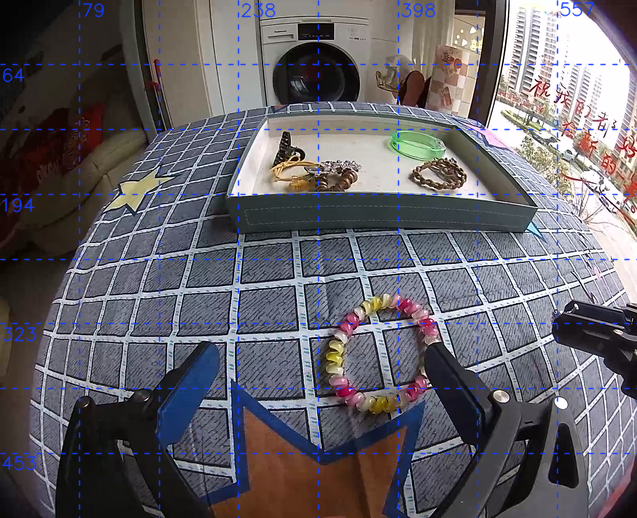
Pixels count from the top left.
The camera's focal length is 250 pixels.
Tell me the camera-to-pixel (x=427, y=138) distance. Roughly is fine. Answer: 29 cm
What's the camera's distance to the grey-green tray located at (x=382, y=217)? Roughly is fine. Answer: 18 cm
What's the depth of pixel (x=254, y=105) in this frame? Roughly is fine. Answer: 117 cm
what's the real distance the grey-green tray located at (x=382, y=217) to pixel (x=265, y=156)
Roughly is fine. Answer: 18 cm
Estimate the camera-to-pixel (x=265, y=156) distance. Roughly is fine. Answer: 27 cm
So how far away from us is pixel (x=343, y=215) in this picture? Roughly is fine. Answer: 18 cm
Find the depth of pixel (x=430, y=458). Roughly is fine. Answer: 9 cm
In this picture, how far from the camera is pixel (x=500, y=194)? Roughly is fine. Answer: 23 cm
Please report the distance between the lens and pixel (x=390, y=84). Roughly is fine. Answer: 103 cm
